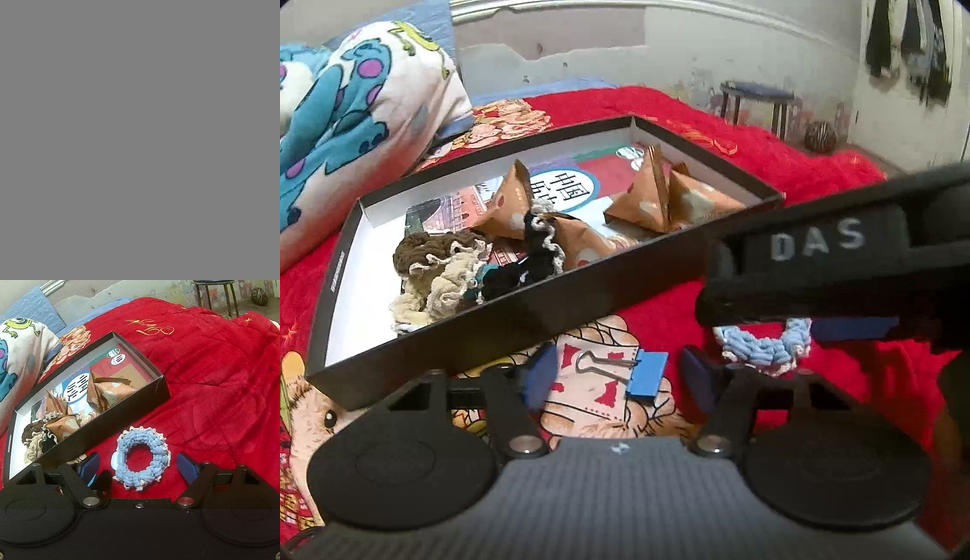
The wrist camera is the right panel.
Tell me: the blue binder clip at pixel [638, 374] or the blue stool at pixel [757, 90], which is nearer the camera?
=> the blue binder clip
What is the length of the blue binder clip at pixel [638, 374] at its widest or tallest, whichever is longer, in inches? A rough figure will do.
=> roughly 1 inch
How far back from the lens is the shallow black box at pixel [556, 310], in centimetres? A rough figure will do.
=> roughly 16 centimetres
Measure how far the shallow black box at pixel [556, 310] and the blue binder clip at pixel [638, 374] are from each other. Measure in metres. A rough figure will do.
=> roughly 0.05 metres
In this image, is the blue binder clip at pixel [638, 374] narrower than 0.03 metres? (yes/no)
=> yes
